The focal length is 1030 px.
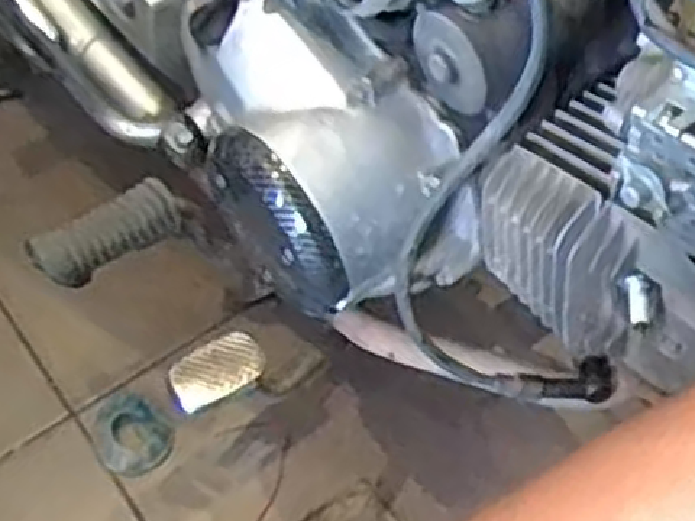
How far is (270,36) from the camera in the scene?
61.4 cm

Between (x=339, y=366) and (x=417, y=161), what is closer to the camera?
(x=417, y=161)

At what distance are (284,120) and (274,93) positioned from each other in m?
0.047

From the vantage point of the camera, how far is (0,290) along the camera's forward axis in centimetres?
89.4

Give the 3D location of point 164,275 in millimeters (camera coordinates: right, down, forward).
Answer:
(-170, 14, 969)

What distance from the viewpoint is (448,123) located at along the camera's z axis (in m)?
0.581

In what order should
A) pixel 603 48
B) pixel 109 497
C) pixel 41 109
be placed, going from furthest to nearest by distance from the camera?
pixel 41 109, pixel 109 497, pixel 603 48

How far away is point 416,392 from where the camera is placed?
0.892m

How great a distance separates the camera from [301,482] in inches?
34.39

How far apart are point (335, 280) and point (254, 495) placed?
13.39 inches

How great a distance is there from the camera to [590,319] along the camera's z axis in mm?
578

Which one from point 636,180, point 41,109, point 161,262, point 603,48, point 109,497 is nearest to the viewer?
point 636,180

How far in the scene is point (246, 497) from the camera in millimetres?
861

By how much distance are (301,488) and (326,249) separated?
360 millimetres

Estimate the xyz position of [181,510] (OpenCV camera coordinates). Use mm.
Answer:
(-136, 205, 855)

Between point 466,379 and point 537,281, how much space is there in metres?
0.093

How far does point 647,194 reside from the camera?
0.428 meters

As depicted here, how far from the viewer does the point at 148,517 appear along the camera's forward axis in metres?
0.850

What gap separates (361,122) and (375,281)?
9.1cm

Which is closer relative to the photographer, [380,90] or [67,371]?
[380,90]

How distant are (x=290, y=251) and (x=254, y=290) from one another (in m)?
0.396

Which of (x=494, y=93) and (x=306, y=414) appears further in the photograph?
(x=306, y=414)

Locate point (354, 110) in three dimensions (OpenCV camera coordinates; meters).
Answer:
(0.004, -0.083, 0.575)
